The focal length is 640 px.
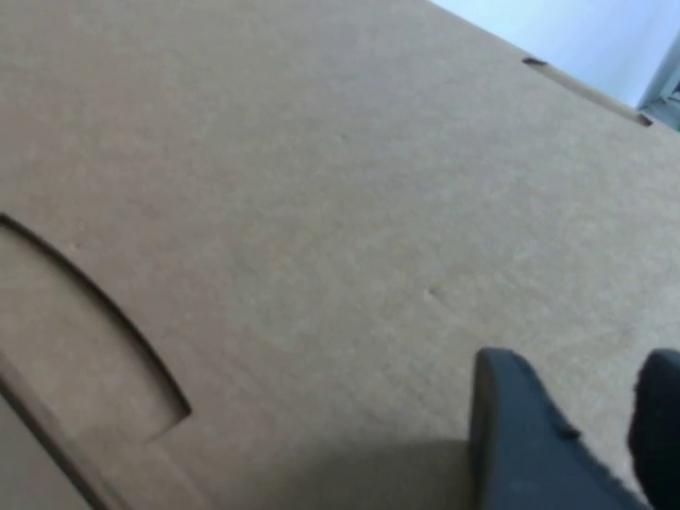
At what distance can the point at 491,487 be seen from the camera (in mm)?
68

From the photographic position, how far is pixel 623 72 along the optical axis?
0.99 m

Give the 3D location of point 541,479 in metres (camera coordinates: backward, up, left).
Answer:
(-0.070, -0.023, -0.022)

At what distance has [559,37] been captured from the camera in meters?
0.79

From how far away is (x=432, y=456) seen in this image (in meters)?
0.12

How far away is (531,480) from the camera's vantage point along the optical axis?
7.0 centimetres

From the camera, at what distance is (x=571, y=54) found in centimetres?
83.5

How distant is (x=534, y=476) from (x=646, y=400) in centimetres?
4.9

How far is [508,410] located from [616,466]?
4.4 cm

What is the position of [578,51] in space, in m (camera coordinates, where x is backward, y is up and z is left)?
(-0.845, 0.276, -0.319)

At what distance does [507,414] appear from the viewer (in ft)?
0.29

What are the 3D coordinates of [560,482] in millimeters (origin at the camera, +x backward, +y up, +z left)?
(-70, -24, -24)

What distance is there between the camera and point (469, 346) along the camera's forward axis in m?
0.14

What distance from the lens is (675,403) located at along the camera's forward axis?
0.10 meters
